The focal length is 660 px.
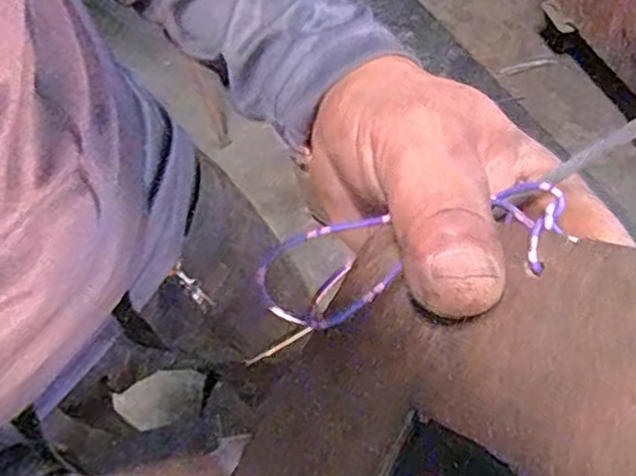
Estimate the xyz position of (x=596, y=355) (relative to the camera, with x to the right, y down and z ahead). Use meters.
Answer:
(0.065, 0.027, 0.147)

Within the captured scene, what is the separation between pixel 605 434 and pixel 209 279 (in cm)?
47.9

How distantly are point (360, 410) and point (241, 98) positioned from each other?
0.510ft

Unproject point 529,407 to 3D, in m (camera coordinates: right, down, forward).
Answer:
(0.051, 0.040, 0.155)

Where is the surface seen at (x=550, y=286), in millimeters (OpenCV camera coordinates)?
(61, 13, 166)

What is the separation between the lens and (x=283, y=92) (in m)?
0.26

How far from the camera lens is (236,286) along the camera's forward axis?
595 millimetres

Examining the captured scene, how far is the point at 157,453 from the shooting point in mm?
495

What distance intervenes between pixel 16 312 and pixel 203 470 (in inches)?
8.50

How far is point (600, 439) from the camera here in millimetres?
137

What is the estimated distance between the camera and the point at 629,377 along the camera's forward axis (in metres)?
0.14

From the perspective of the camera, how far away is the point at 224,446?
0.49 m

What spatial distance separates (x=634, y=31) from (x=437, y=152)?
143.3cm

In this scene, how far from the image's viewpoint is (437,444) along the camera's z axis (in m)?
0.17

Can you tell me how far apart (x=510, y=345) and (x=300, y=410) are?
7.3 centimetres

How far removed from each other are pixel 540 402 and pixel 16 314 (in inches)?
9.65

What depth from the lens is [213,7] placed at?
0.29m

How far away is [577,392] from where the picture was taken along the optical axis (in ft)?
0.48
